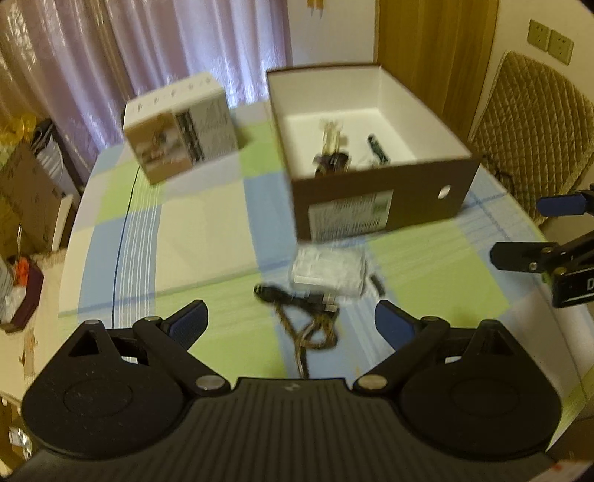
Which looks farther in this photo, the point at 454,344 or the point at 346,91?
the point at 346,91

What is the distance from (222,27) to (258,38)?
0.645 feet

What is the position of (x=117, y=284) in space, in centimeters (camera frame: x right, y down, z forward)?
(-25.7, 7.1, 34.6)

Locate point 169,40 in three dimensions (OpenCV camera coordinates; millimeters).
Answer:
(-609, -976, 1021)

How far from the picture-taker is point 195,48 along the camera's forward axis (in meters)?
1.118

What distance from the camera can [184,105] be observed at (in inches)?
15.19

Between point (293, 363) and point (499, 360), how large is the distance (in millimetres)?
246

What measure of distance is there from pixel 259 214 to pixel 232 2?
1254 mm

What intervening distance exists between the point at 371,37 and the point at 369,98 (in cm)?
22.9

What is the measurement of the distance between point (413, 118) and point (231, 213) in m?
0.353

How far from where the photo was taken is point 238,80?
1326 millimetres

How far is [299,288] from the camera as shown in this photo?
1.044ft

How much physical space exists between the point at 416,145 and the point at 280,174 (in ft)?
0.820

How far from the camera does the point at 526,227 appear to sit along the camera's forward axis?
0.346m

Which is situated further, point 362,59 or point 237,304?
point 362,59

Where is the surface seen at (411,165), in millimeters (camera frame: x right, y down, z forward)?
(130, -76, 275)

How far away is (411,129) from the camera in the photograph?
44.3 cm

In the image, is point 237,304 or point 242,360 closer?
point 242,360

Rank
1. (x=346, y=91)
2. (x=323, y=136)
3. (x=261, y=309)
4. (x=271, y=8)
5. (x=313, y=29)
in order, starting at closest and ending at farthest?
(x=261, y=309), (x=323, y=136), (x=346, y=91), (x=313, y=29), (x=271, y=8)

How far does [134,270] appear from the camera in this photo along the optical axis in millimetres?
359

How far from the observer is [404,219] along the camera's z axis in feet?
1.146

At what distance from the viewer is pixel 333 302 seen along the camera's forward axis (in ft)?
0.975

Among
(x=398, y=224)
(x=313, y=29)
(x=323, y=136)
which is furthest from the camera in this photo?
(x=313, y=29)
